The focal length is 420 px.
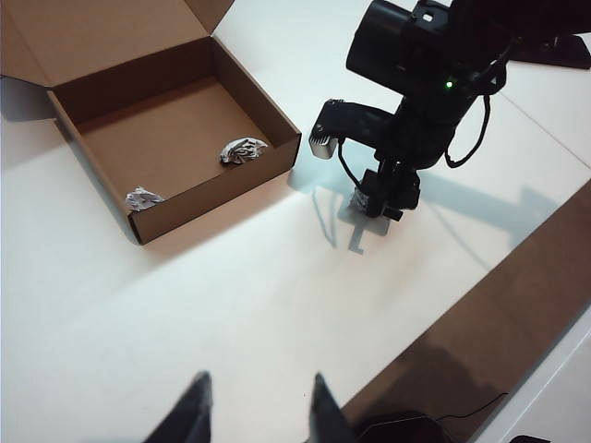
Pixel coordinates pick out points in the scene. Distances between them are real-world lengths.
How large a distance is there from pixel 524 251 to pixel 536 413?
1.127 meters

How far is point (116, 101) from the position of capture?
514 mm

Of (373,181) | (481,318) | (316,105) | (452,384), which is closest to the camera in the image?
(373,181)

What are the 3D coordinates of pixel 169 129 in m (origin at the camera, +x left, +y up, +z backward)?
(0.166, 0.116, -0.522)

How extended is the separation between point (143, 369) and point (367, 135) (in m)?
0.307

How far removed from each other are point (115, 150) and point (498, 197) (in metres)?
0.482

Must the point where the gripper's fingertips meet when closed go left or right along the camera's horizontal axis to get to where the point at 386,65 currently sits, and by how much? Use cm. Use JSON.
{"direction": "right", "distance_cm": 7.8}

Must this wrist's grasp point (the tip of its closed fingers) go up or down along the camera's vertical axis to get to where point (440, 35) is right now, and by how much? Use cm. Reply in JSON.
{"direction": "up", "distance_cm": 17.8}

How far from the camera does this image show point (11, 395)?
1.183ft

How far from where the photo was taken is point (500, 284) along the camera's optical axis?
1349mm

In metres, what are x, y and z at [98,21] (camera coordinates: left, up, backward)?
(0.243, 0.238, -0.498)

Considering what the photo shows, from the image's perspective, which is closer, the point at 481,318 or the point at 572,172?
the point at 572,172

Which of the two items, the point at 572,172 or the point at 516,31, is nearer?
the point at 516,31

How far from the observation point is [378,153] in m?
0.425

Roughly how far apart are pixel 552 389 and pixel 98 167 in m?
0.518

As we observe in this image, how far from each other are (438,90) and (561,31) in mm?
94

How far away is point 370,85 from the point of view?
621 millimetres

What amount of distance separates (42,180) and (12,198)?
35mm

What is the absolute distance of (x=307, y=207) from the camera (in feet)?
1.644

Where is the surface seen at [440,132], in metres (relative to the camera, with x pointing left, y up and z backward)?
(-0.124, 0.082, -0.382)

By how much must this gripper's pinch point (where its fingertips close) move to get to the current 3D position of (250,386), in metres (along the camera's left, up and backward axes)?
(0.040, -0.116, -0.299)

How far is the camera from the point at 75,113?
0.491 m

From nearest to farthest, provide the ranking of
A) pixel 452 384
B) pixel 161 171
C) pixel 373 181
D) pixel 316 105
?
pixel 373 181 → pixel 161 171 → pixel 316 105 → pixel 452 384

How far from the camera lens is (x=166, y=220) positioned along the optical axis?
43.4 centimetres

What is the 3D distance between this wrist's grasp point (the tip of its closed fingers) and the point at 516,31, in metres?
0.300

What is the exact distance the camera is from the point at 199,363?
39.7cm

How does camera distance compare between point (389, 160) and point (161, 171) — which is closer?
point (389, 160)
